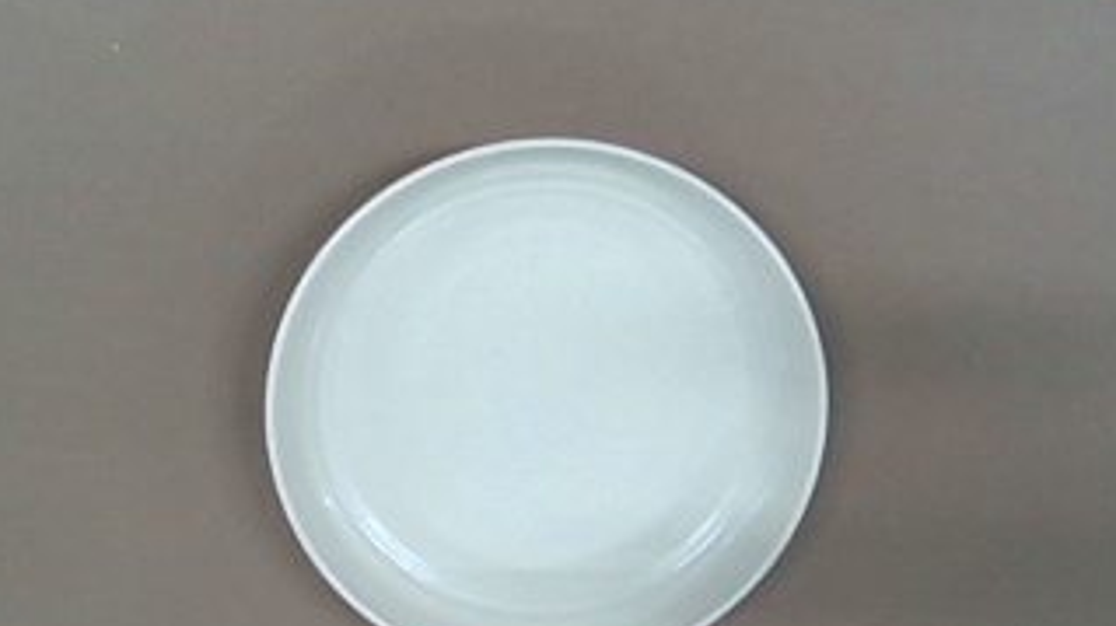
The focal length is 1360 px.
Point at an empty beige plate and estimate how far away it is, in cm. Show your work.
Location: (551, 407)
Edges: (264, 409), (830, 409)
Size in pixels = 830 - 264 = 566 px
True size ≈ 20.0 cm
Distance from the camera = focal length · true size / size in pixels = 1360 · 20.0 / 566 = 48.1 cm
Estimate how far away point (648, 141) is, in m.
0.48
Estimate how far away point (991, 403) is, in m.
0.51
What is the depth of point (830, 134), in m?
0.48
